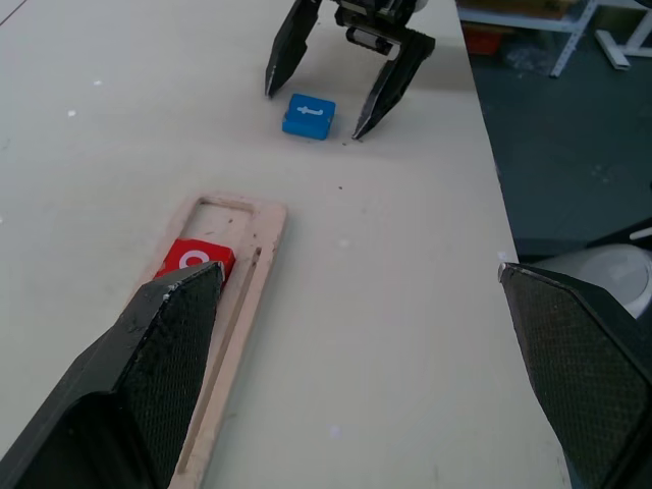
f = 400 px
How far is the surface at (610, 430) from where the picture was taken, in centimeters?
6.1 cm, roughly.
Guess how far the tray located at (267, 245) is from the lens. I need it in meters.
That's 0.216 m.
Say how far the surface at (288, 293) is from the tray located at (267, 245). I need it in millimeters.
Approximately 31 mm.
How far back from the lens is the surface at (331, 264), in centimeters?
21.4 cm from the camera.
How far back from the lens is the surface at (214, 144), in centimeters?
It's 26.1 cm away.
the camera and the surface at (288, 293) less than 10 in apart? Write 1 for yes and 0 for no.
1
